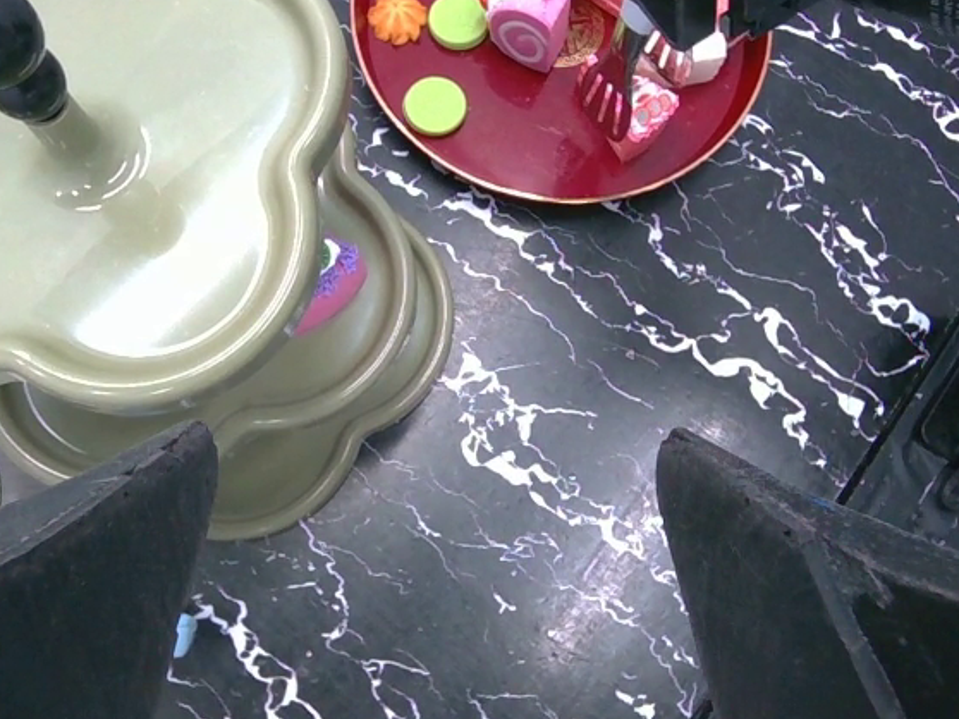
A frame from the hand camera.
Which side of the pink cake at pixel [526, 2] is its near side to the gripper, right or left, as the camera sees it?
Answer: left
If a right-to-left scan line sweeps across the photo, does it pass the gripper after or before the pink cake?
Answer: after
